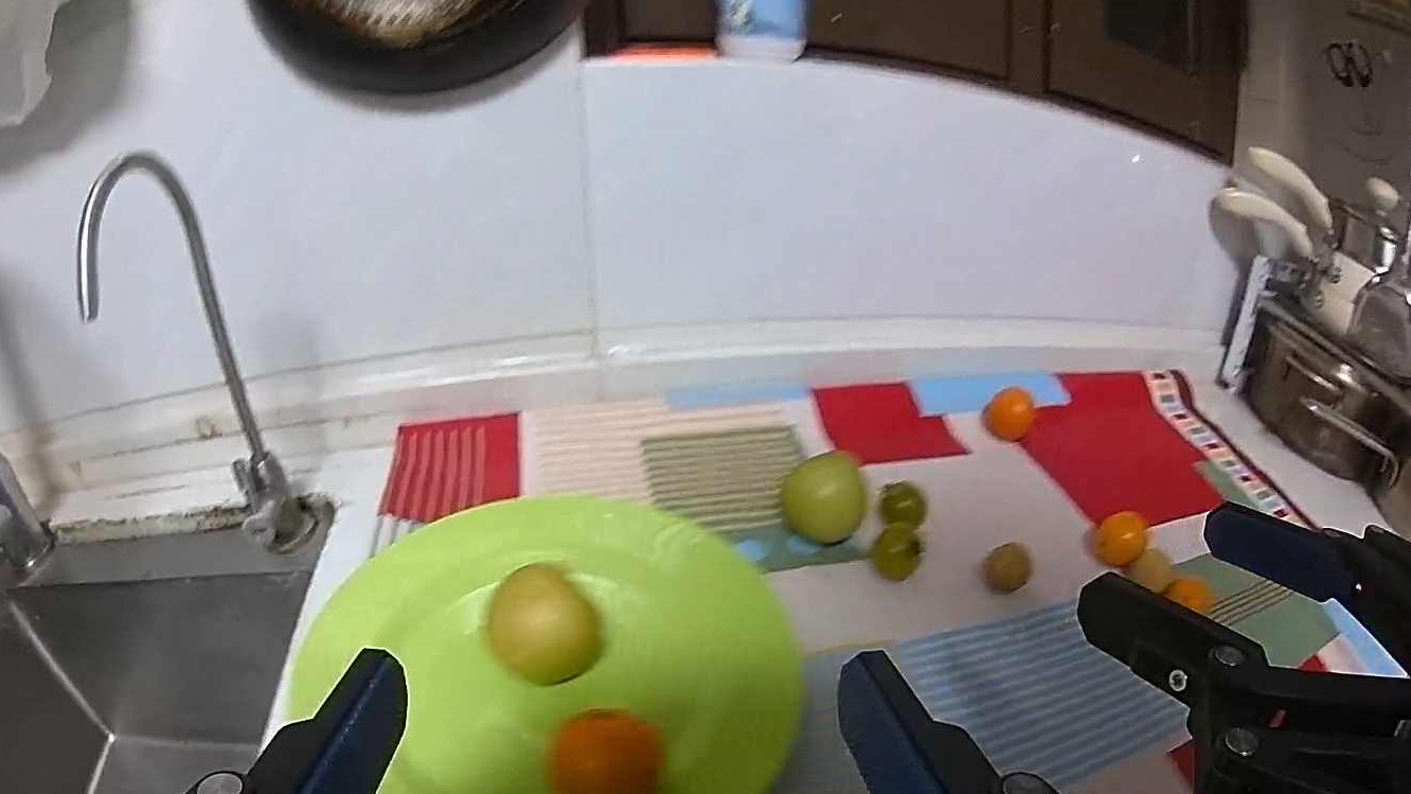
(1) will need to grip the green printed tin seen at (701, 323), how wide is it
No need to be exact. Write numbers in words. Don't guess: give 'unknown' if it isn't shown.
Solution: unknown
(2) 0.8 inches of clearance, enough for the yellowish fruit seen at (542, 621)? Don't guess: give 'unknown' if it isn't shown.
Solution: No.
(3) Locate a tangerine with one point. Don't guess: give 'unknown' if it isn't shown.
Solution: (606, 759)
